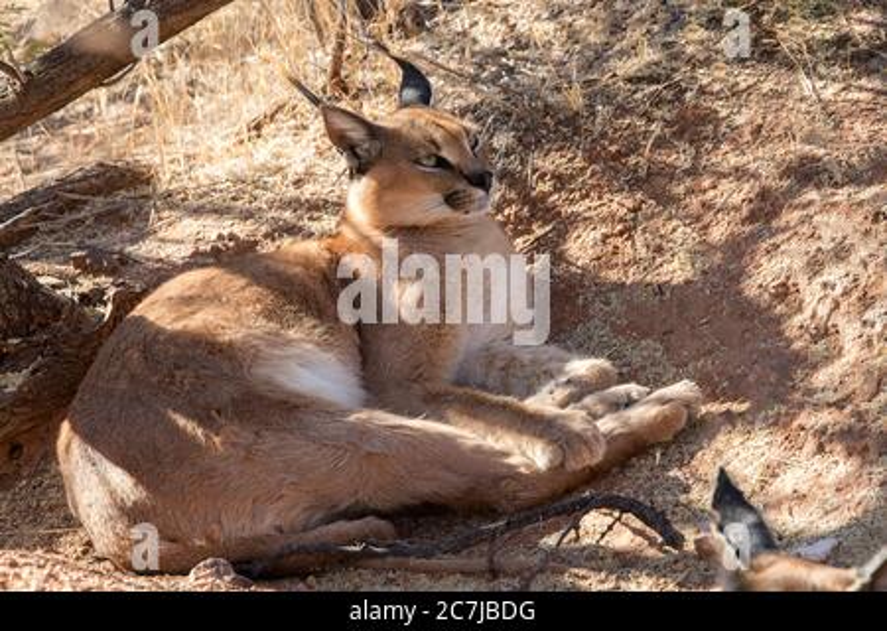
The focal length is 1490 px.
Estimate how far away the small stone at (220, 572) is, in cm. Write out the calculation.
Edge pixels: (187, 577), (252, 582)
Physical span ≈ 19.5 cm
Apparent span = √((252 − 187)² + (582 − 577)²) = 65 px
Distance = focal length × physical span / apparent span = 1490 × 19.5 / 65 = 447.0 cm
